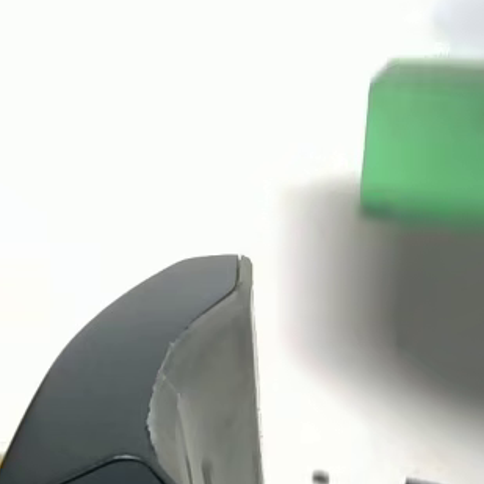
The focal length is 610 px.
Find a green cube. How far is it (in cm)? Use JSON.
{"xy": [444, 121], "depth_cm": 17.8}
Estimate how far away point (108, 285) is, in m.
0.285
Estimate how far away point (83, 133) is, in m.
0.248
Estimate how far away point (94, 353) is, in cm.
9.0
